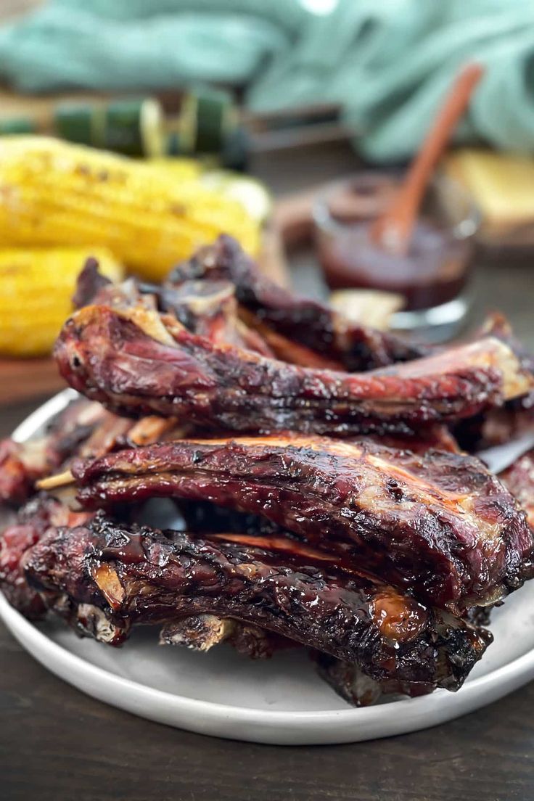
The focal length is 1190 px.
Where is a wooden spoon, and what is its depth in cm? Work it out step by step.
Position in the image: (424, 166)
Edge pixels: (385, 249), (474, 63)
Apparent size = sqrt((474 - 385)^2 + (249 - 63)^2) = 206 px
True size ≈ 10.9 cm
Depth = focal length * true size / apparent size = 1190 * 10.9 / 206 = 63.0 cm
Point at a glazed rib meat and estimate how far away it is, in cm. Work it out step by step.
Position in the image: (256, 599)
Edge pixels: (35, 548), (480, 654)
Apparent size = sqrt((480 - 35)^2 + (654 - 548)^2) = 457 px
True size ≈ 15.0 cm
Depth = focal length * true size / apparent size = 1190 * 15.0 / 457 = 39.1 cm
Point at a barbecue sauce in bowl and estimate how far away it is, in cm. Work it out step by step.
Position in the image: (381, 266)
Edge pixels: (316, 224), (471, 260)
Apparent size = sqrt((471 - 316)^2 + (260 - 224)^2) = 159 px
True size ≈ 8.4 cm
Depth = focal length * true size / apparent size = 1190 * 8.4 / 159 = 62.9 cm
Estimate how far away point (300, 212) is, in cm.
70.7
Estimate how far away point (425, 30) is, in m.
0.77
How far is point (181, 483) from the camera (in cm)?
40.0
